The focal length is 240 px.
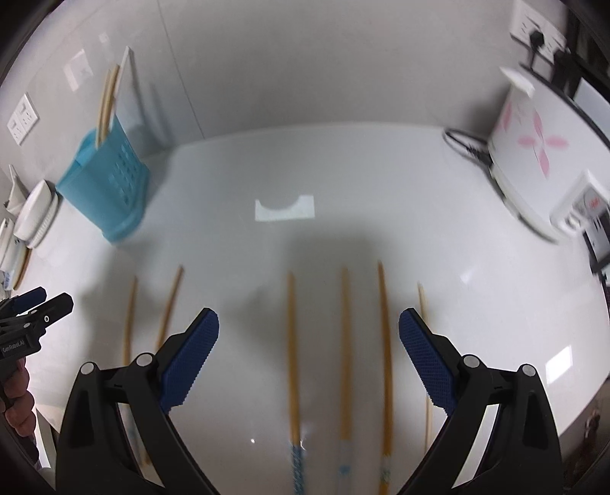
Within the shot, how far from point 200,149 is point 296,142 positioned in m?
0.171

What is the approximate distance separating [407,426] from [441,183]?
29.7 cm

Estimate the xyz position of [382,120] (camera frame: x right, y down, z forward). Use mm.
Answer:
(124, -218, 345)

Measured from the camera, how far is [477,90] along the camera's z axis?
259 mm

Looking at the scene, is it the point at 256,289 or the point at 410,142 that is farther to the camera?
the point at 410,142

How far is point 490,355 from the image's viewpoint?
6.70 inches

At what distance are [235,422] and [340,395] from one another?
0.099 meters

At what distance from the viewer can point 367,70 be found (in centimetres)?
26.5

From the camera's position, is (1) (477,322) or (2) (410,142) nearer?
(1) (477,322)

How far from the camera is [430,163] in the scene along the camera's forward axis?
0.302 metres

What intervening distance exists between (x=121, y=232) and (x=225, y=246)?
181mm

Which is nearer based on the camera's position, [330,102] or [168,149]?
[330,102]

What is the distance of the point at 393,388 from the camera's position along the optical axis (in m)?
0.170

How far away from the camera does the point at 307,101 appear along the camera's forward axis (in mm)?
314

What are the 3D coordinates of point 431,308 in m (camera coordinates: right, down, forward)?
(0.118, 0.059, 0.203)

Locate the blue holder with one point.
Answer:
(102, 187)

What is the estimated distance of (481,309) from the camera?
0.642 ft

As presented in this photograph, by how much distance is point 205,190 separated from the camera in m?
0.298
